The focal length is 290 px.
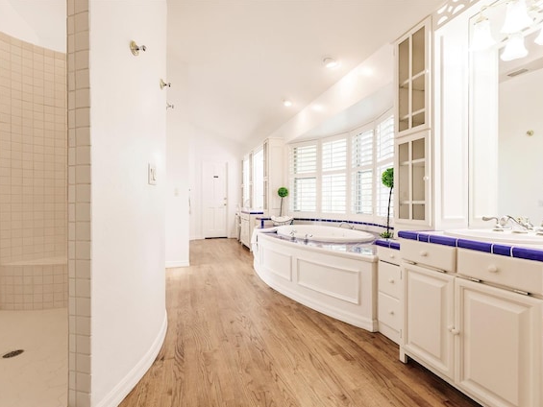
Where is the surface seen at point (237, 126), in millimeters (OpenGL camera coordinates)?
(-766, 1750, -6465)

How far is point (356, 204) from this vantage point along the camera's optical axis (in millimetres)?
3951

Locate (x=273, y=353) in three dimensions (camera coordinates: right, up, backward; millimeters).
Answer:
(11, -982, -1873)

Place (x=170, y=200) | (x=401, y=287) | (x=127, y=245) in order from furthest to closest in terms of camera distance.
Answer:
(x=170, y=200) > (x=401, y=287) > (x=127, y=245)

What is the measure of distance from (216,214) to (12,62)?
529 cm

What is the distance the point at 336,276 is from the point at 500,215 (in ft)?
3.94

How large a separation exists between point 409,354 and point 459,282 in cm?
60

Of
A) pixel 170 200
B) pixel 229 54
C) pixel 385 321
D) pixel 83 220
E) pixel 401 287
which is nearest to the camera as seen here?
pixel 83 220

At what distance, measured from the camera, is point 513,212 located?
171 cm

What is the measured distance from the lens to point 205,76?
4267 mm

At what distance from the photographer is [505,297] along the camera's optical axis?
1211mm

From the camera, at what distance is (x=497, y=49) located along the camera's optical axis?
180 centimetres

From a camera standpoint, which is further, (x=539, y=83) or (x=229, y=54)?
(x=229, y=54)

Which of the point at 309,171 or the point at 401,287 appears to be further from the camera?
the point at 309,171

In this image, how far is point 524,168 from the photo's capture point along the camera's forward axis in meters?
1.66

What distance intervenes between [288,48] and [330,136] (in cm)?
167

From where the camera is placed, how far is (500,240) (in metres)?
1.37

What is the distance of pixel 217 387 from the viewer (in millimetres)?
1524

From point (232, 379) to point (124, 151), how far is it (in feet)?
4.50

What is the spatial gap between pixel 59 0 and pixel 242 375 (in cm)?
372

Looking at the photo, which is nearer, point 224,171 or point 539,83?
point 539,83

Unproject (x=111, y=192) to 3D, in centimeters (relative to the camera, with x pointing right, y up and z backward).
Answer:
(-75, 5, -133)

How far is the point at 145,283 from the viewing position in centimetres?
170
